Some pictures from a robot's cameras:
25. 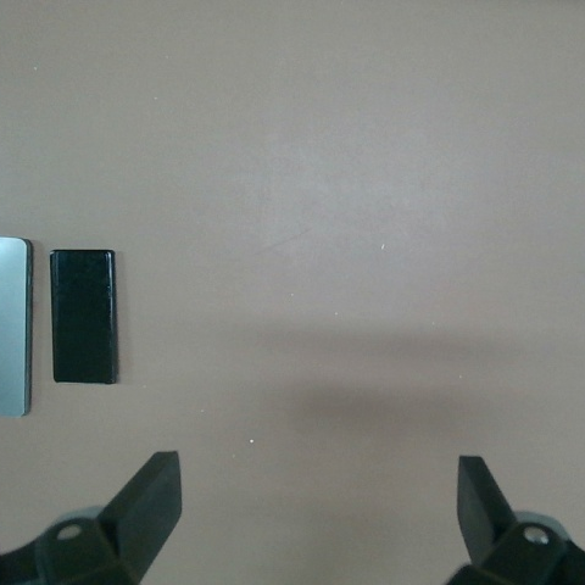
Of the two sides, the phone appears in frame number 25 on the left.
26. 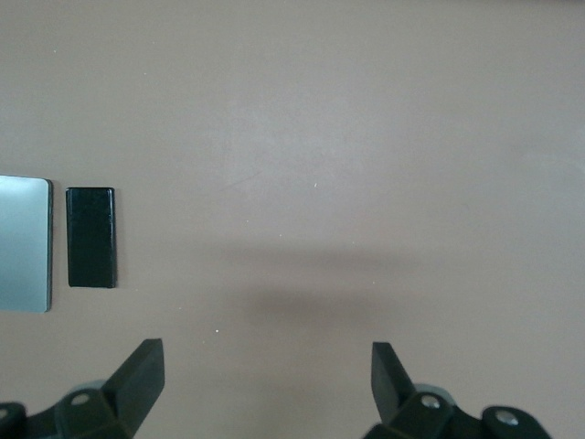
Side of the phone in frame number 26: left.
